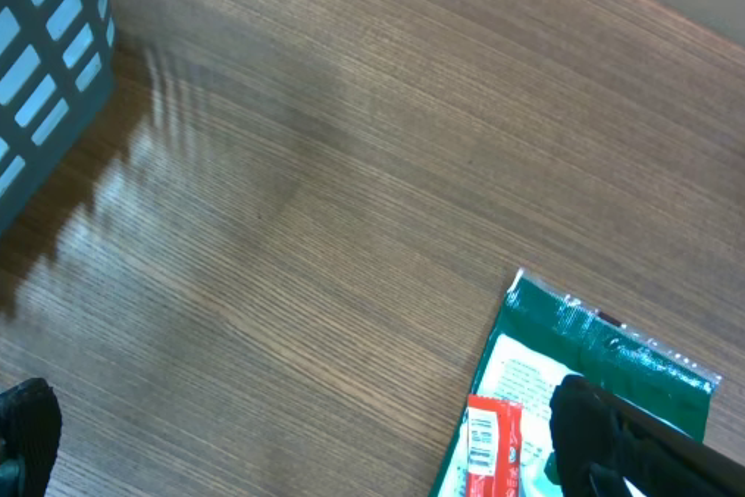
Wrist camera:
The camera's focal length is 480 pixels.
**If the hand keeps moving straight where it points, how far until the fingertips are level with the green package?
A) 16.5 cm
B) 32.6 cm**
A)

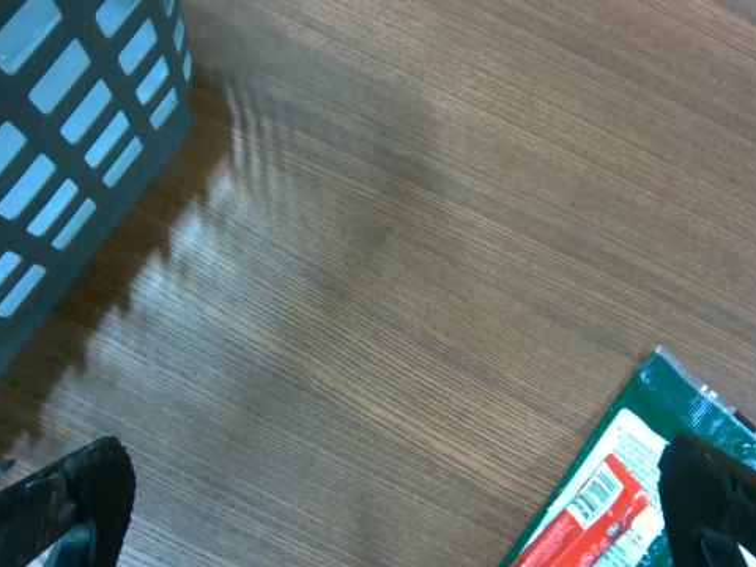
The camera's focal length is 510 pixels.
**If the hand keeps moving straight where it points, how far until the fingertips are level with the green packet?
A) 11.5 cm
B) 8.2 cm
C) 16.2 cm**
C)

